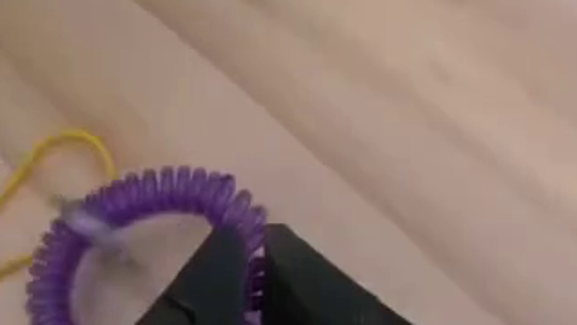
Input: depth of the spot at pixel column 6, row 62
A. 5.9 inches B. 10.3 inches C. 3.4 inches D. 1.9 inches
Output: A
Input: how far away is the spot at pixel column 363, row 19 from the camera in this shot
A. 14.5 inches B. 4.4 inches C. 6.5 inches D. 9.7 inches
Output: C
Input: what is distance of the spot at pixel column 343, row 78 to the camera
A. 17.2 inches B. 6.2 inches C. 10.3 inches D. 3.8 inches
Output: B
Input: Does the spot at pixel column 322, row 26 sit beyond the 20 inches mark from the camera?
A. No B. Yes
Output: A
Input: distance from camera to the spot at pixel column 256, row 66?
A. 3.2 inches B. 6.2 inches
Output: B
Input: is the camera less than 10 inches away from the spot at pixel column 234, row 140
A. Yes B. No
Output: A
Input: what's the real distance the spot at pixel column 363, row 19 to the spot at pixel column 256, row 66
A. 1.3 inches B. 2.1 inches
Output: A
